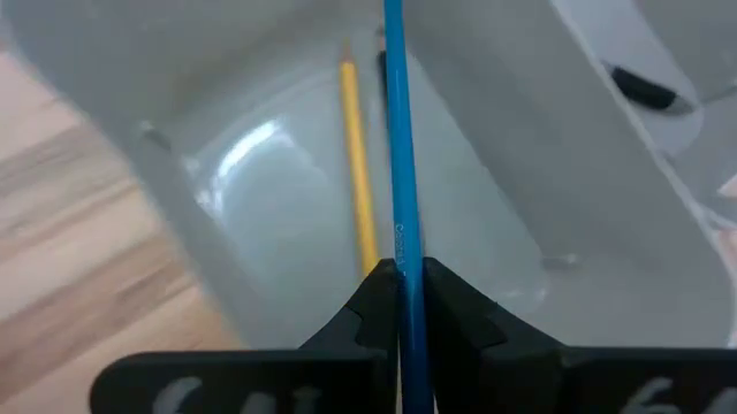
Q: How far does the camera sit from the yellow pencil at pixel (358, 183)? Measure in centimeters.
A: 17.4 cm
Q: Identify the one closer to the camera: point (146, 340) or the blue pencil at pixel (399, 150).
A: The blue pencil at pixel (399, 150)
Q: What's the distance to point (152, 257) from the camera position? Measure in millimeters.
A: 163 mm
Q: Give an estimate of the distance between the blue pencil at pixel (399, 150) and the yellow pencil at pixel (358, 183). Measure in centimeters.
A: 6.3 cm
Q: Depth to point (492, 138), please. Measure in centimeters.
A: 17.6 cm
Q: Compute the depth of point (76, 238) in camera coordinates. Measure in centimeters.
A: 15.8 cm
